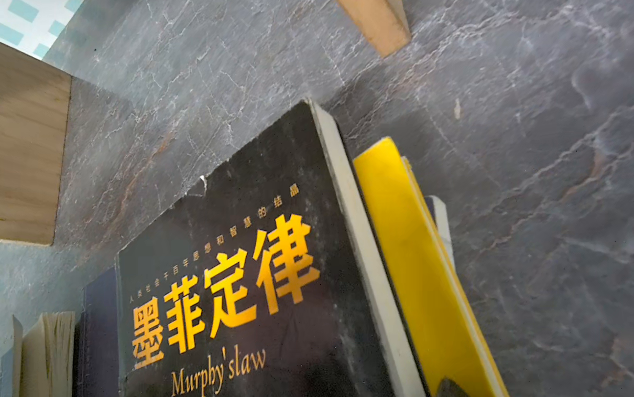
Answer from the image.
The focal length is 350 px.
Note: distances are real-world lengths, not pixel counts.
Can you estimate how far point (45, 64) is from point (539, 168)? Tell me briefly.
Estimated: 0.49 m.
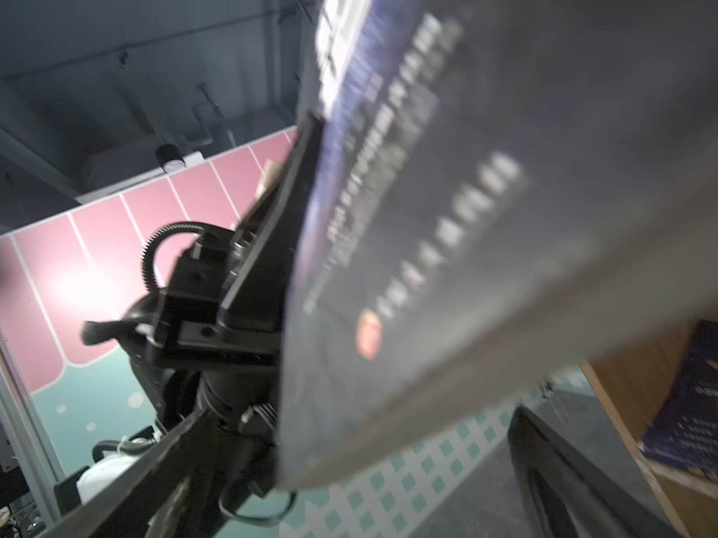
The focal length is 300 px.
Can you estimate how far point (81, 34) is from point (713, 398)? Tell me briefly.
Estimated: 3.38 m.
